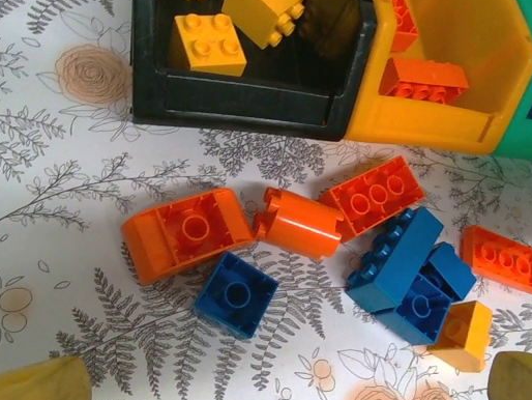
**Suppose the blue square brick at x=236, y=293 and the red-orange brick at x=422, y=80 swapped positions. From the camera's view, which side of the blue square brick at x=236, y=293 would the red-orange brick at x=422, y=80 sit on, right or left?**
left

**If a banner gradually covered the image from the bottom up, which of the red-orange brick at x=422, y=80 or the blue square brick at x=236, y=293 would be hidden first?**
the blue square brick

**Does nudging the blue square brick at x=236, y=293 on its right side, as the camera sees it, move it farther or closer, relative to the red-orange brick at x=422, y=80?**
farther

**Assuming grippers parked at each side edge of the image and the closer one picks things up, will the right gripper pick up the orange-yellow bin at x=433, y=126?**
yes

